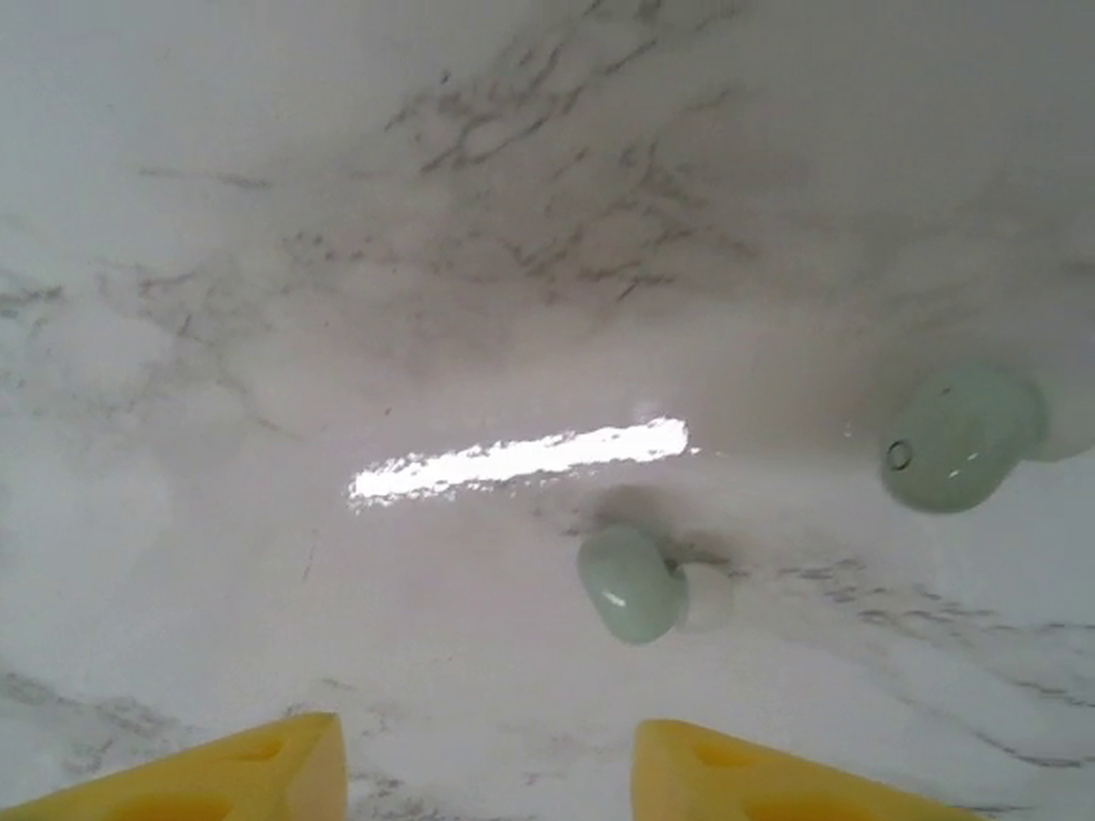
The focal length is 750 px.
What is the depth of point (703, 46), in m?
0.10
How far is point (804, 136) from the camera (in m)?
0.10
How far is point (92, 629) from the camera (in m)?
0.20
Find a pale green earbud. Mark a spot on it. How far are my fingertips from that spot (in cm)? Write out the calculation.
Where the fingertips would meet: at (488, 748), depth ≈ 9.3 cm
Pale green earbud: at (974, 420), depth ≈ 9.6 cm
Forward = object depth − fingertip depth = 9.6 − 9.3 = 0.3 cm
Right of the fingertips ≈ 6.2 cm
Down from the fingertips ≈ -4.1 cm
Distance = √(forward² + right² + down²) = √(0.3² + 6.2² + (-4.1)²) = 7.4 cm
